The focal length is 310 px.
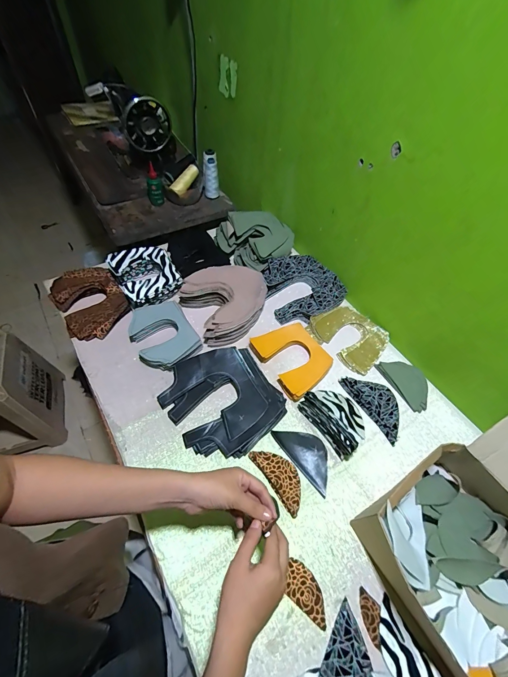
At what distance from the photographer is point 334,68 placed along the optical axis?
0.552 metres

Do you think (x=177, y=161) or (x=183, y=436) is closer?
(x=183, y=436)

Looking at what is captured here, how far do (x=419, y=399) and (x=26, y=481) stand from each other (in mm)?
642

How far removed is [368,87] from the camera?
0.508m

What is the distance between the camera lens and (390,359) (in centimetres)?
66.3

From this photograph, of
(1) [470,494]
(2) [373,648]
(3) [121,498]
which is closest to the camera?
(3) [121,498]

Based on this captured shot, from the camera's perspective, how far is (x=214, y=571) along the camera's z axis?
1.466 feet

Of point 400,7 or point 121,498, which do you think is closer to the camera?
point 121,498

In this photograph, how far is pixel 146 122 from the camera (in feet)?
2.819

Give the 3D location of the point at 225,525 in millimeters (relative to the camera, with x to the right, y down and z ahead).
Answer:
(-44, 291, 479)

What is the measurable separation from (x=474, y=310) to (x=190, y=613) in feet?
2.100

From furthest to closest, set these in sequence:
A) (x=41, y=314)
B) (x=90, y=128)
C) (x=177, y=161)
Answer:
1. (x=41, y=314)
2. (x=90, y=128)
3. (x=177, y=161)

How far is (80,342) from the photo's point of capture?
644 millimetres

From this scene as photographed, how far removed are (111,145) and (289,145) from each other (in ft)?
2.462

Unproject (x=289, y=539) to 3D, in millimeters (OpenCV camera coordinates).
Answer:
(55, 308, 470)

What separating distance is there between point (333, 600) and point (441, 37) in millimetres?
781

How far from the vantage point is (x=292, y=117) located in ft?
2.221

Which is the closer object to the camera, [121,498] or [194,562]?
[121,498]

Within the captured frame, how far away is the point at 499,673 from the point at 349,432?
0.316 m

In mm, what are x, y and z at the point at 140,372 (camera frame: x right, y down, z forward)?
(-233, 70, 632)

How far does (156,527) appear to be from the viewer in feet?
1.535

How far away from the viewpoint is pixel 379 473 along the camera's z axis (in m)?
0.541

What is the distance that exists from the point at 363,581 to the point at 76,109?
1683mm
